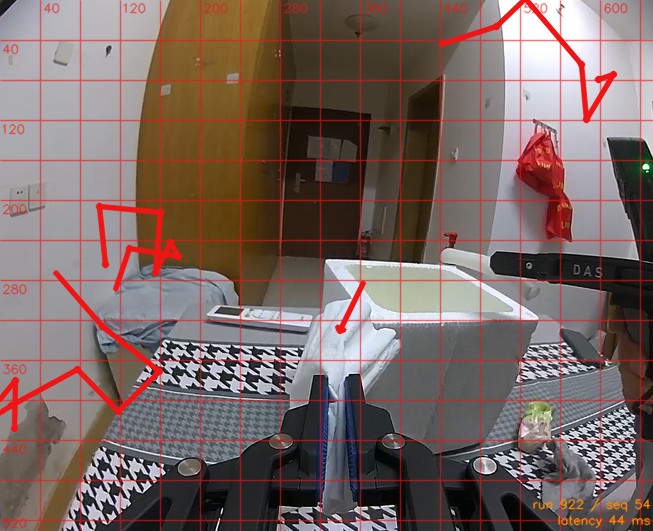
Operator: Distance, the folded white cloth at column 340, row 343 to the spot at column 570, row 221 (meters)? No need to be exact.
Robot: 1.8m
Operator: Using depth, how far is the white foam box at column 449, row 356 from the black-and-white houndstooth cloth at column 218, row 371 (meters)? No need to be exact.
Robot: 0.3m
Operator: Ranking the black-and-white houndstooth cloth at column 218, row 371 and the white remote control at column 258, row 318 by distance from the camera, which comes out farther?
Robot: the white remote control
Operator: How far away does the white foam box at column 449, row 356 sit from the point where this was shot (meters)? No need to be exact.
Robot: 0.2m
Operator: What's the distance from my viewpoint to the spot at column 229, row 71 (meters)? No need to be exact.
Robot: 1.2m
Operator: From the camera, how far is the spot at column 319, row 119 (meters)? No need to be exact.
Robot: 3.6m
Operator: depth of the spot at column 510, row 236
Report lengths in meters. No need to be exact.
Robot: 1.4m
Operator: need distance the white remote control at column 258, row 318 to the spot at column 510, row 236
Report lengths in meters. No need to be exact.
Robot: 1.4m
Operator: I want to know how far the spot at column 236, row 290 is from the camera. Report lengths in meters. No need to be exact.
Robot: 1.5m
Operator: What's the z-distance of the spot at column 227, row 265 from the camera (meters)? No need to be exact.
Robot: 1.5m
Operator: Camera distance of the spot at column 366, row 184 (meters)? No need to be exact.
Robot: 3.9m
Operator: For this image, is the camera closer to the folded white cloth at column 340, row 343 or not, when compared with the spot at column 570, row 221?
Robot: yes
